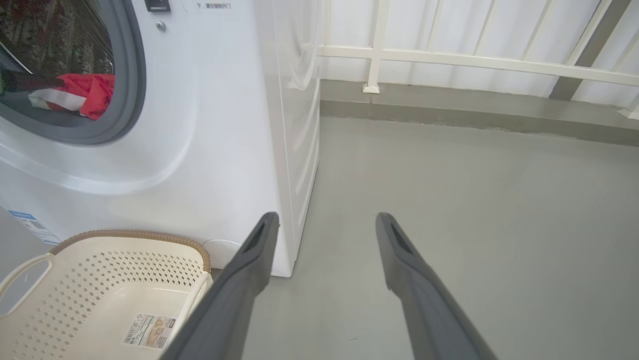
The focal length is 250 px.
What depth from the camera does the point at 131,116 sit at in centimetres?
30.1

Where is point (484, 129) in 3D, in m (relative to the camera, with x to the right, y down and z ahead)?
(0.701, -0.294, 1.018)

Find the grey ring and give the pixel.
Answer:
(132, 100)

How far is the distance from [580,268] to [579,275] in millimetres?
24

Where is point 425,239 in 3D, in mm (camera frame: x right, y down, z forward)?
(264, 99, 606)

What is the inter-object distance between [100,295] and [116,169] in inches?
11.35

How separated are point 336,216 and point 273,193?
343mm

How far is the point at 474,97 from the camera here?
3.616 feet

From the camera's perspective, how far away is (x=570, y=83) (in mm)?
1097

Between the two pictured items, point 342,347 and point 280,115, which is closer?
point 280,115

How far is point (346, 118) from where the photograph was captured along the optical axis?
1.07m

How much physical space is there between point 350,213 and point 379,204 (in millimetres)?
92

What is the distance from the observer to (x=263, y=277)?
87 mm

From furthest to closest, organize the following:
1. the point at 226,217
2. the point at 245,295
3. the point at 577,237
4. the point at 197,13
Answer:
the point at 577,237 > the point at 226,217 > the point at 197,13 > the point at 245,295

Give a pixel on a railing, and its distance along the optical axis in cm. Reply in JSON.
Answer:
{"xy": [449, 60], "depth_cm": 102.0}

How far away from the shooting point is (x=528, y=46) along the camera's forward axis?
0.92m

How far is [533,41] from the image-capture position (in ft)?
2.93

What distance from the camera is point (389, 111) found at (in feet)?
3.41

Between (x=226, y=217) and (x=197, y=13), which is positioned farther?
(x=226, y=217)
